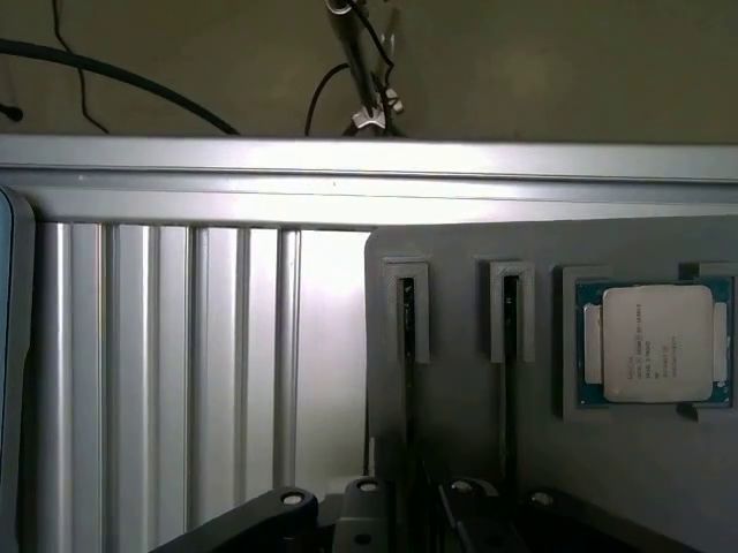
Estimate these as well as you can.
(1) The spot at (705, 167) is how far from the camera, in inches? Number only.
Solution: 7.1
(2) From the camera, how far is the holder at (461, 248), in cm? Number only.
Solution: 17.9
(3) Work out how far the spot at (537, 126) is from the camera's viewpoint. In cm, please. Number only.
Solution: 101.2
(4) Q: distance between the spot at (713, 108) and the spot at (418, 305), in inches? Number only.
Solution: 45.9
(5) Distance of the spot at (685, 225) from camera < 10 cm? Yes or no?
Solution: No
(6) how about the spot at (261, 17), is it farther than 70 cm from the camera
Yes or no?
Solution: Yes
